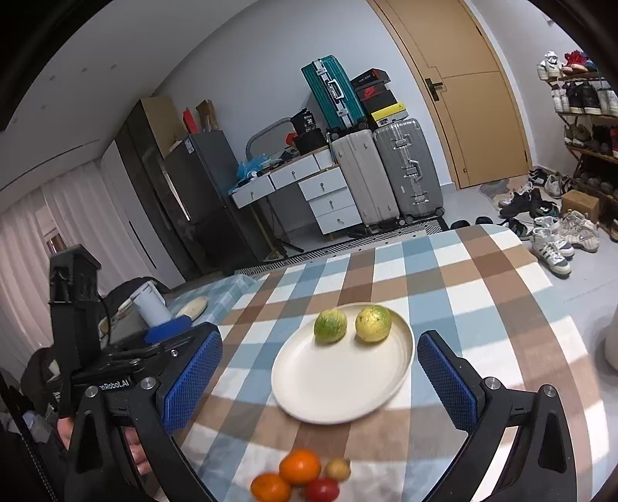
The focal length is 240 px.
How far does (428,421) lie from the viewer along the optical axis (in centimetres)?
18.8

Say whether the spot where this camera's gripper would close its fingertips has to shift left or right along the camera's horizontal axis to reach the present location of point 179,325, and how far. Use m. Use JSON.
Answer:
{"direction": "left", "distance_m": 0.164}

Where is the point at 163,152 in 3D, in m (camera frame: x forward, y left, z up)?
(1.880, 1.652, 1.217)

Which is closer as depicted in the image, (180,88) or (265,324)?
(265,324)

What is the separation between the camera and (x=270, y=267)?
2.144 meters

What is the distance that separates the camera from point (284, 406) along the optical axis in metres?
0.250

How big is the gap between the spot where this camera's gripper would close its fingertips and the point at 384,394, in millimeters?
164

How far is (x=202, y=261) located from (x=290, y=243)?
1114mm

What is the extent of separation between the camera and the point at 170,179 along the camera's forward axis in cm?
199.9

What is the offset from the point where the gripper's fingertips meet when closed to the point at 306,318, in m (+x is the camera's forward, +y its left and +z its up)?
(0.312, 0.027, -0.060)

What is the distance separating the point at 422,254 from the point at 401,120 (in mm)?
1405

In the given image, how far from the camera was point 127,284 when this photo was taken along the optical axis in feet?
5.209

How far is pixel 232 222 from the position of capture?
206.4 centimetres

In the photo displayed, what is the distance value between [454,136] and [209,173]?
2245mm

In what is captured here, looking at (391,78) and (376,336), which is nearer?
(376,336)

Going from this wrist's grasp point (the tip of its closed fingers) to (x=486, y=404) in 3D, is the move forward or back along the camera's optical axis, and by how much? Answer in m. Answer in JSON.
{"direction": "back", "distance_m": 0.074}

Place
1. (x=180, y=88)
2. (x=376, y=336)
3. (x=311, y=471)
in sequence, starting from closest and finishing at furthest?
(x=311, y=471)
(x=376, y=336)
(x=180, y=88)

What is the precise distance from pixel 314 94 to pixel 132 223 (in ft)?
9.618

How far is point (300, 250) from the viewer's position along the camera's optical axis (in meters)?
2.158

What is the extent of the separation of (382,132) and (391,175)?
320mm

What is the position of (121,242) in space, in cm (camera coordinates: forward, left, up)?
(250.7, 285.6, 35.9)

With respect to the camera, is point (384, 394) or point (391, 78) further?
point (391, 78)

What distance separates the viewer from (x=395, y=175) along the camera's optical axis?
154.1 centimetres

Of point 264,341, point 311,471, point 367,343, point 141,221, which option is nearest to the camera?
point 311,471

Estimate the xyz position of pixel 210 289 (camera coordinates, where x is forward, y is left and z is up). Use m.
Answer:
(1.133, 0.566, -0.114)

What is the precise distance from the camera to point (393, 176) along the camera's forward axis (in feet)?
5.099

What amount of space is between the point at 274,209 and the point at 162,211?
1.399 meters
